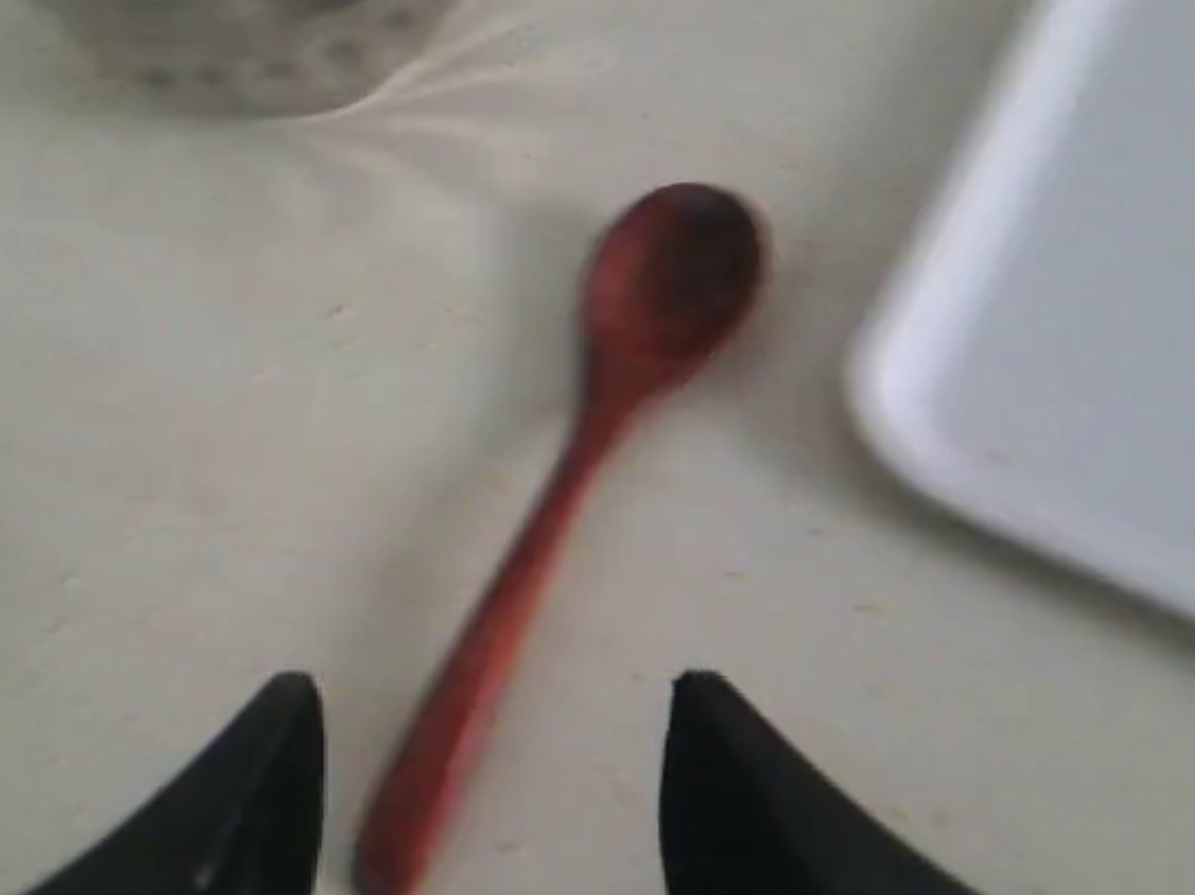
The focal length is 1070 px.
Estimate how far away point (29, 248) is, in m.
0.314
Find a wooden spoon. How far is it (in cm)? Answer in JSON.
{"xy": [676, 270], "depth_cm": 26.0}
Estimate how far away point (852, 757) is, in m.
0.204
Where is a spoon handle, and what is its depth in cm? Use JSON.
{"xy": [442, 748], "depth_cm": 20.7}
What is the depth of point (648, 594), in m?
0.227
